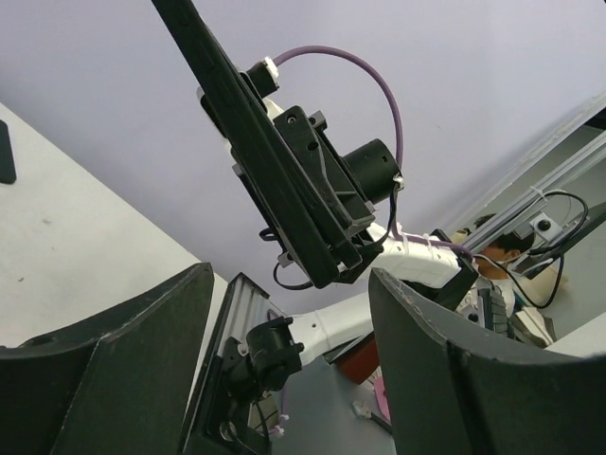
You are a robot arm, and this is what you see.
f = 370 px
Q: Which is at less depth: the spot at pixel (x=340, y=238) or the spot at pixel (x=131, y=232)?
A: spot at pixel (x=340, y=238)
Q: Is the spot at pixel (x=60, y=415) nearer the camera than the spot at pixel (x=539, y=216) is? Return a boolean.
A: true
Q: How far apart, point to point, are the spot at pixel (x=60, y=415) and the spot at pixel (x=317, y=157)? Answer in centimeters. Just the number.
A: 19.8
